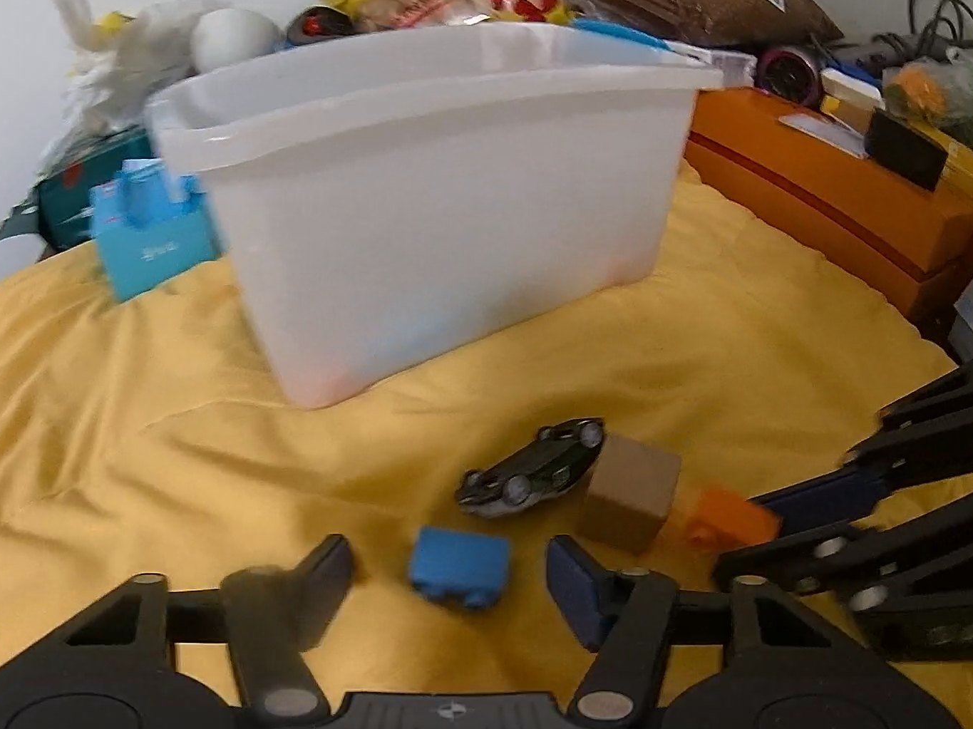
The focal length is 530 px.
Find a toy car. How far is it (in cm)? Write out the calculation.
Location: (532, 468)
Endpoints: (467, 512), (605, 430)
Apparent size = √((605 - 467)² + (512 - 430)²) = 161 px
True size ≈ 6.2 cm
Depth = focal length × true size / apparent size = 530 × 6.2 / 161 = 20.4 cm
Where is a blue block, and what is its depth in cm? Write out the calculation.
Location: (460, 567)
Endpoints: (409, 562), (509, 576)
Apparent size = √((509 - 409)² + (576 - 562)²) = 101 px
True size ≈ 3.3 cm
Depth = focal length × true size / apparent size = 530 × 3.3 / 101 = 17.3 cm
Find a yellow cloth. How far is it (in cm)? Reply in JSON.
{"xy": [127, 432], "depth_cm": 23.0}
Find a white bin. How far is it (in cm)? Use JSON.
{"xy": [433, 204], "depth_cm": 19.5}
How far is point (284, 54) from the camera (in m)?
0.250
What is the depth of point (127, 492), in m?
0.201
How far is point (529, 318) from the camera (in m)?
0.278
